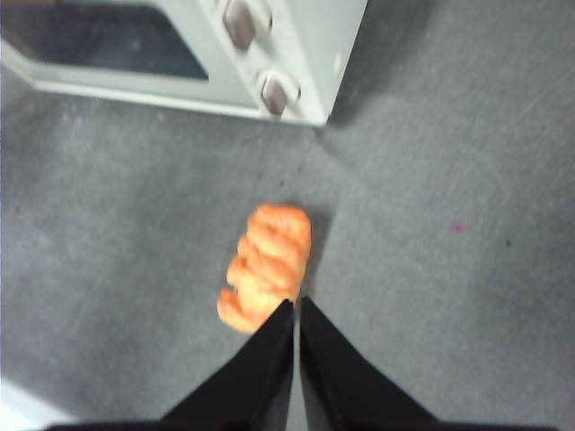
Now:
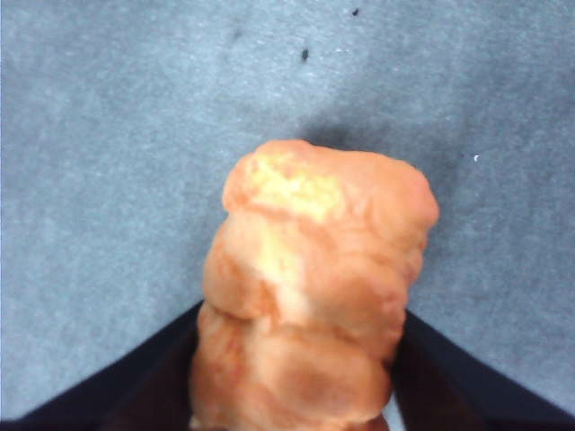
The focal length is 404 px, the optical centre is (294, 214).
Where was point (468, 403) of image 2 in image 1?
on the gripper
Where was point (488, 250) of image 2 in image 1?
[342, 248]
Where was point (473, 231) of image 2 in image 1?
[336, 241]
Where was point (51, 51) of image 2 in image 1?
[197, 184]
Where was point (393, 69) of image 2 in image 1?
[312, 187]
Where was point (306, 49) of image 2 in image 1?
[283, 181]
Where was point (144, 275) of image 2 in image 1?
[219, 259]
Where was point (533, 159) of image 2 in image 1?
[358, 216]
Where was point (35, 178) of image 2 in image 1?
[186, 225]
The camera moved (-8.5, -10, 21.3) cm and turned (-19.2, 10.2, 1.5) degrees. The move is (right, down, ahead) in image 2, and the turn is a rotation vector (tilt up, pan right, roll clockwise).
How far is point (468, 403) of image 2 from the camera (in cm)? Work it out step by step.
Match in image 1: it moves with the camera, so can't triangulate
Estimated depth ≈ 7.0 cm
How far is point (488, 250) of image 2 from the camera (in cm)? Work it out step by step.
Match in image 1: (342, 248)
Lens distortion: small
Corrected for the turn = (342, 248) rotated by (19.2, -10.2, -1.5) degrees = (269, 110)
Parallax in x = 269 − 488 = -219 px
Pixels from centre = 269 − 294 = -25 px
Depth = (focal length × move right − pixels from centre × move ahead) ÷ parallax = (404 × (-8.5) − (-25) × 21.3) ÷ (-219) = (-3434 − (-532.5)) ÷ (-219) = -2901.5 ÷ (-219) = 13.2 cm
